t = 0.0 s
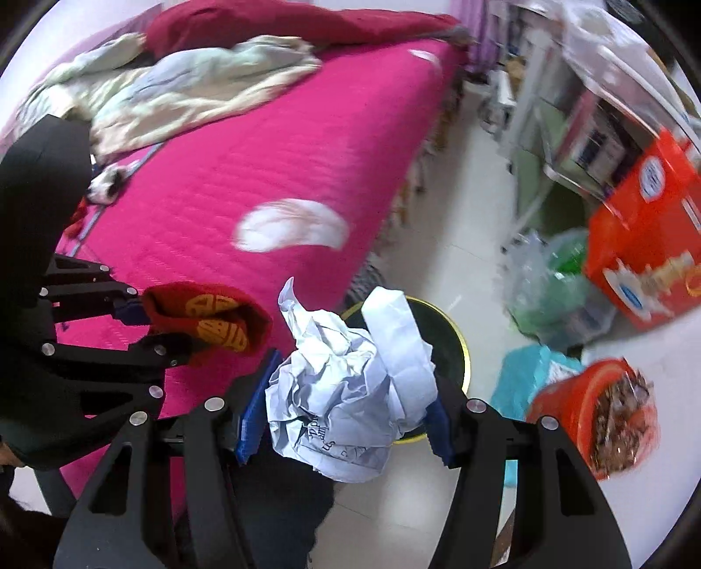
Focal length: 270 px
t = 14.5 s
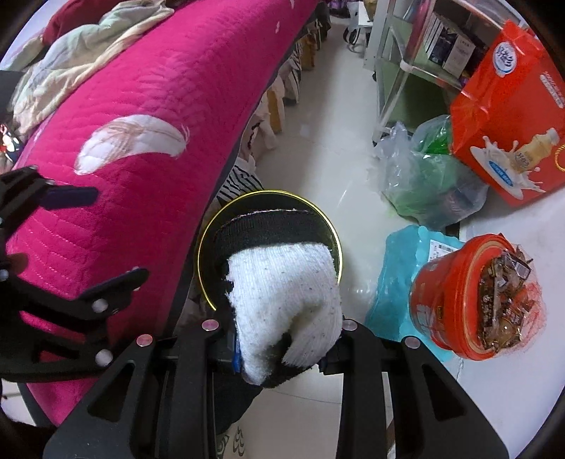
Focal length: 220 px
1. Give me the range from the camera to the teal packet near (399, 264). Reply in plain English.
I'd estimate 46.3 cm.
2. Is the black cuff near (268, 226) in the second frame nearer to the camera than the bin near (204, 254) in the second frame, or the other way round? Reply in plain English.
The black cuff is closer.
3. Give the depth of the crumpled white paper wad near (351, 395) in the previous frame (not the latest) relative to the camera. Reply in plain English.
About 7.9 cm.
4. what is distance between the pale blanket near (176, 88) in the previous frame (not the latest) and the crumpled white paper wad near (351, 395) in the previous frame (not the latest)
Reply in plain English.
About 47.4 cm.
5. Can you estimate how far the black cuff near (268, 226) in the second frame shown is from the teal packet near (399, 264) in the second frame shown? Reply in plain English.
Approximately 48.2 cm.
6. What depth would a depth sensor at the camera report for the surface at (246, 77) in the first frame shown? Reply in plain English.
About 30.8 cm.
